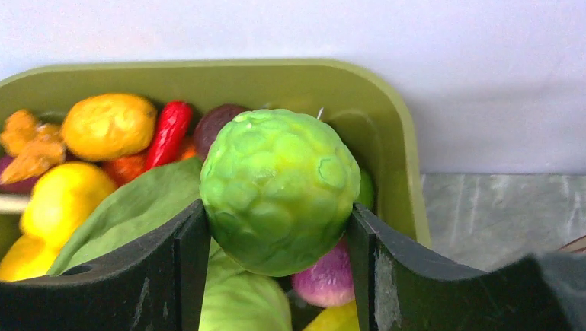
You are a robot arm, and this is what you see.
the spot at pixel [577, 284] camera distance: 32 millimeters.
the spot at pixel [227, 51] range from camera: 281 millimeters.
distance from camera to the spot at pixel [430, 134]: 359 millimeters.
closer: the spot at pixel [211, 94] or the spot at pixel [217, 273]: The spot at pixel [217, 273].
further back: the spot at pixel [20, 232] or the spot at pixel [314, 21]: The spot at pixel [20, 232].
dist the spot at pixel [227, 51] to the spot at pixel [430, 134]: 228 millimeters.
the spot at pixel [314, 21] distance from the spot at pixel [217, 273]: 207 millimeters.
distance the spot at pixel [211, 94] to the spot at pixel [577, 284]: 308 millimeters.
